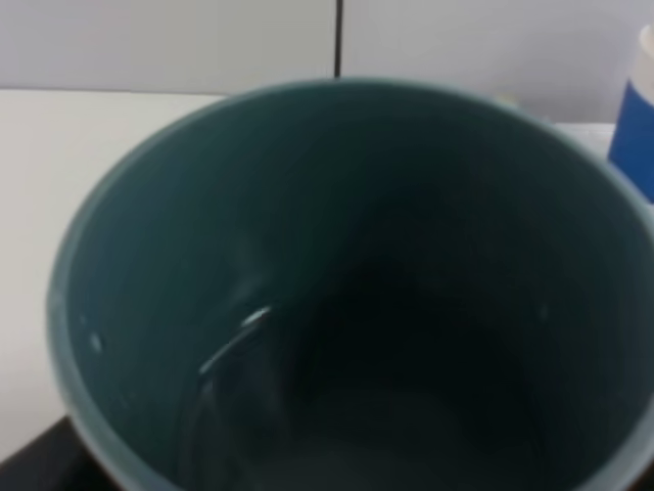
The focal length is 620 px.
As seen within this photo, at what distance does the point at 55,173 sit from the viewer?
1.254ft

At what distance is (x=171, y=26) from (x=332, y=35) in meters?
0.120

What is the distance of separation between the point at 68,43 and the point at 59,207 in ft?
0.595

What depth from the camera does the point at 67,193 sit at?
36.7cm

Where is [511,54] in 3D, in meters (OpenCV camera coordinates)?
(0.134, -0.136, 0.455)

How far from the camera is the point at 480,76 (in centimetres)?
47.1

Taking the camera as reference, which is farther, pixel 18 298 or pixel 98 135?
pixel 98 135

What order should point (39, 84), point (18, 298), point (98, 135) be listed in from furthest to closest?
point (39, 84) > point (98, 135) > point (18, 298)

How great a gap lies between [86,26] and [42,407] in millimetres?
317

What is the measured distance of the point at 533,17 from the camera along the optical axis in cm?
43.7

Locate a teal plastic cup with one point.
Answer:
(337,307)

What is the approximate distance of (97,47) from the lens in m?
0.476

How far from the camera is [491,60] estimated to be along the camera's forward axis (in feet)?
1.503

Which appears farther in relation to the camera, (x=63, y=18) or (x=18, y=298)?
(x=63, y=18)

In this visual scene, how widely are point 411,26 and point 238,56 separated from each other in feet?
0.432

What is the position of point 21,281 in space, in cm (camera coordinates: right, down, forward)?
(-15.0, 2.0, 30.9)

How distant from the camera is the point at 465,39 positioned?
17.67 inches

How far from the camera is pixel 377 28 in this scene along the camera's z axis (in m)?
0.448
